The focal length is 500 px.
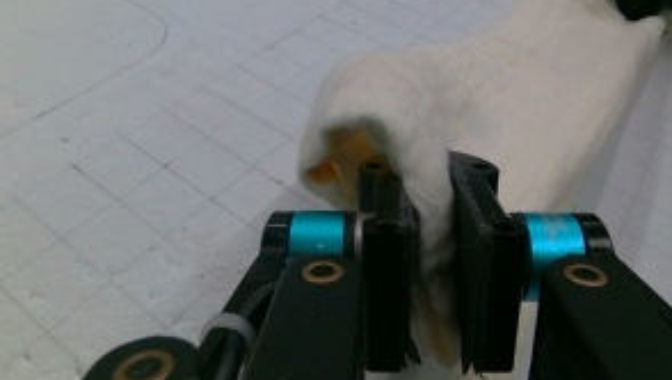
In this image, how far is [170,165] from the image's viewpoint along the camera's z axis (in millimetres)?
181

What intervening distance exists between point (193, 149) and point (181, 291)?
58mm

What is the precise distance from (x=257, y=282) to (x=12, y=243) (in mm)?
117

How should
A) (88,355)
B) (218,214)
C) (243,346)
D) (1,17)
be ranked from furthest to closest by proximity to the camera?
(1,17), (218,214), (88,355), (243,346)

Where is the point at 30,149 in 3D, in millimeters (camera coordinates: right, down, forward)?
(-107, -14, 183)

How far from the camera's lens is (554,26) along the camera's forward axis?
0.747 feet

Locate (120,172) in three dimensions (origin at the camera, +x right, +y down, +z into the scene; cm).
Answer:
(-7.4, -0.6, 17.8)

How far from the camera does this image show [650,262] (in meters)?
0.160

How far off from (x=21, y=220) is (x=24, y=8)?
0.135 meters

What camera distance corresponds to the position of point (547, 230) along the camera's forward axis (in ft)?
0.261

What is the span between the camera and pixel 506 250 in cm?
7.5

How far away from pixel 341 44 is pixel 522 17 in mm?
88

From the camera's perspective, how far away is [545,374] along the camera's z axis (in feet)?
0.236

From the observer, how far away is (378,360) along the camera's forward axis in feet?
0.270

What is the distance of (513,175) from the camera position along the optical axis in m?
0.164

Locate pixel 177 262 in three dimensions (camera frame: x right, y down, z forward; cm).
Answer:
(-4.8, 2.2, 15.6)

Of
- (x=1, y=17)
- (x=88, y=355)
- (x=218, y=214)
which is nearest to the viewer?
(x=88, y=355)

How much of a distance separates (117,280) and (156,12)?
0.489 feet

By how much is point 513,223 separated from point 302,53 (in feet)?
0.562

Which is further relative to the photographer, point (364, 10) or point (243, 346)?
point (364, 10)

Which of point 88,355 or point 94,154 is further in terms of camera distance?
point 94,154

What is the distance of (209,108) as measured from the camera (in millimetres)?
202
